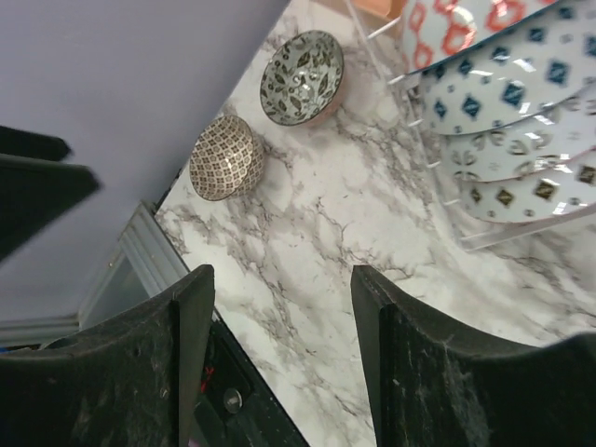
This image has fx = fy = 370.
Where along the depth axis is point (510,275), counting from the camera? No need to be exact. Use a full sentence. The depth of point (510,275) is 33 cm.
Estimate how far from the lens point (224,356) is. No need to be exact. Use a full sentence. Point (224,356) appears at a camera distance of 50 cm.
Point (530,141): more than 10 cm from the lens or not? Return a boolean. True
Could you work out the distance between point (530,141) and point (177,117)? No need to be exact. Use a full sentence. Measured in 3D, the distance from point (530,141) to point (177,117) is 53 cm.
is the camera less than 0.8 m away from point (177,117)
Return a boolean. True
